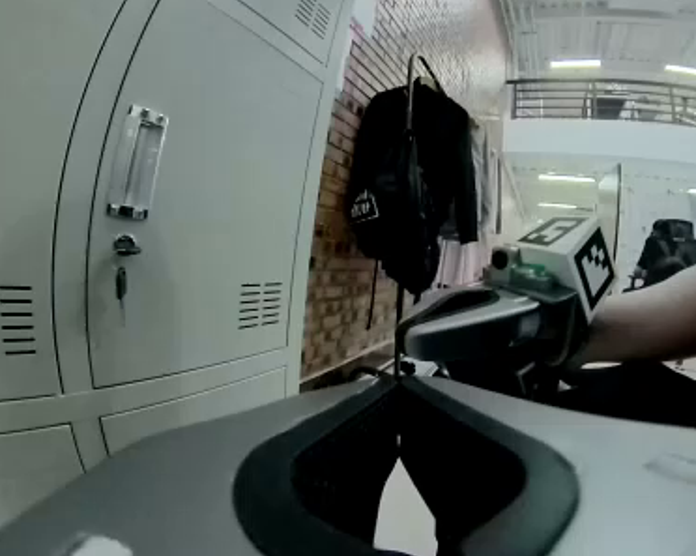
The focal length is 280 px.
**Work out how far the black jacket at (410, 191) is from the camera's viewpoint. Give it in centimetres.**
94.8cm

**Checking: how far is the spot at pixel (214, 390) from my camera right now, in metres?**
0.350m

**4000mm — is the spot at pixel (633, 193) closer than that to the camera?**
yes

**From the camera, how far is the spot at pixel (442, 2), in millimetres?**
1391mm

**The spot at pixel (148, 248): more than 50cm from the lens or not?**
no

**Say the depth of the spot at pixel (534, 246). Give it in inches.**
7.5in

